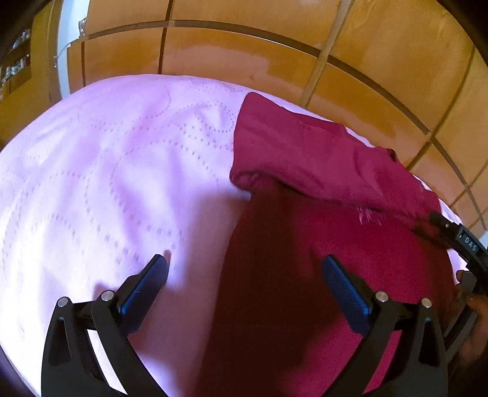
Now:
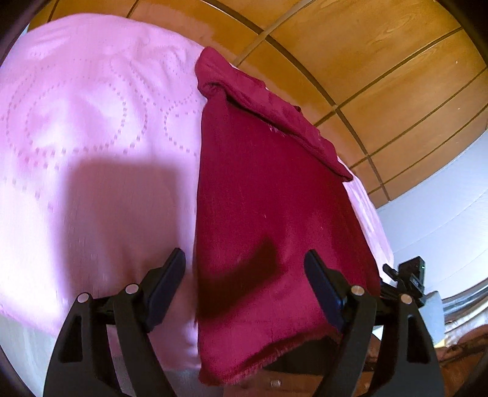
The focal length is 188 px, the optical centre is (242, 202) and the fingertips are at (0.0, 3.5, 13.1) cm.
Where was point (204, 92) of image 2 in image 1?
[243, 185]
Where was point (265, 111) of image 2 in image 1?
[348, 193]
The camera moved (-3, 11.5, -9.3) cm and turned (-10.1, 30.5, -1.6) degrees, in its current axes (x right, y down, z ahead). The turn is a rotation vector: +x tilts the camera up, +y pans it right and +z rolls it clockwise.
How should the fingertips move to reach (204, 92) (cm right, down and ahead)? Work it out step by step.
Match in image 1: (243, 185)
Lens distortion: large, but it has little effect on this depth
Without the rotation = (243, 185) rotated by (10.1, -30.5, 1.6) degrees = (131, 143)
Parallax in x = 131 - 204 = -73 px
Pixels from centre = 131 - 242 = -111 px
Depth = (focal length · move right - pixels from centre · move ahead) / parallax = (188 · (-3) - (-111) · (-9.3)) / (-73) = (-564 - 1032.3) / (-73) = -1596.3 / (-73) = 21.9 cm
Right of the camera ≈ -5.1 cm
Down from the camera ≈ -14.9 cm
From the fingertips = (right, down, depth) - fingertips = (-5.1, -14.9, 21.9) - (0.0, 3.5, 13.1) = (-5.1, -18.4, 8.8) cm
Would closing now pinch that exact spot? no
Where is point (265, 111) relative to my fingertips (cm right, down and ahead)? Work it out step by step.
Match in image 1: (348, 193)
Lens distortion: too large to triangulate
Estimated depth ≈ 29.4 cm
Right of the camera ≈ 3.9 cm
Down from the camera ≈ -15.7 cm
From the fingertips = (right, down, depth) - fingertips = (3.9, -15.7, 29.4) - (0.0, 3.5, 13.1) = (3.9, -19.2, 16.3) cm
Would closing now pinch that exact spot? no
